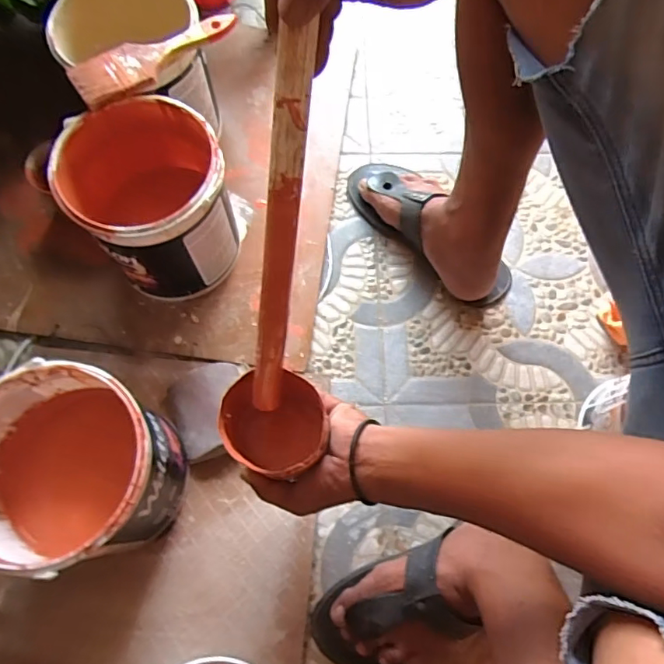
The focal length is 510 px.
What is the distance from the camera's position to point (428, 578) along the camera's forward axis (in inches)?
20.88

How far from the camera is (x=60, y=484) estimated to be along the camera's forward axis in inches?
21.46

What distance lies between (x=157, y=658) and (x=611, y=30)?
715 mm

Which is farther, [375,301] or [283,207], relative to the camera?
[375,301]

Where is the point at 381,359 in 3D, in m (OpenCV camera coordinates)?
(0.066, 0.037, 0.687)

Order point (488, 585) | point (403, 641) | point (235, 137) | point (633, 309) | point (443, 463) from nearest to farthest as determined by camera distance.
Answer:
point (443, 463) → point (633, 309) → point (488, 585) → point (403, 641) → point (235, 137)

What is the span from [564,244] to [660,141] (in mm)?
384

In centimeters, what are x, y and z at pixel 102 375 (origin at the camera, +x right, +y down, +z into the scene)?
(-21.6, 4.0, 47.9)

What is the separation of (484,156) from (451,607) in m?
0.474

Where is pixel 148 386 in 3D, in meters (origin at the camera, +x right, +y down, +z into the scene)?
(-0.238, 0.070, 0.663)

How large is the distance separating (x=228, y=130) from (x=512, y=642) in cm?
74.5

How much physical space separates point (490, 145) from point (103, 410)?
1.697 feet

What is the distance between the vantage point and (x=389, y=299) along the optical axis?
28.19 inches

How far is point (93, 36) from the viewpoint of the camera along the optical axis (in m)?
0.685

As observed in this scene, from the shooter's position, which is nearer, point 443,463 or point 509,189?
point 443,463

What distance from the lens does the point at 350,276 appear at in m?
0.728

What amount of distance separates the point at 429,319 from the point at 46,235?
559 mm

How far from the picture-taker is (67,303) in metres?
0.689

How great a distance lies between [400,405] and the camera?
26.34 inches

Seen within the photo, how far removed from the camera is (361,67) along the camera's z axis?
83.9 cm

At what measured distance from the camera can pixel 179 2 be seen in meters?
0.689

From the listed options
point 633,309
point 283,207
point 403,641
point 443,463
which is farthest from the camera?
point 403,641

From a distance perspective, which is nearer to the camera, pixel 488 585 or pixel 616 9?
pixel 616 9
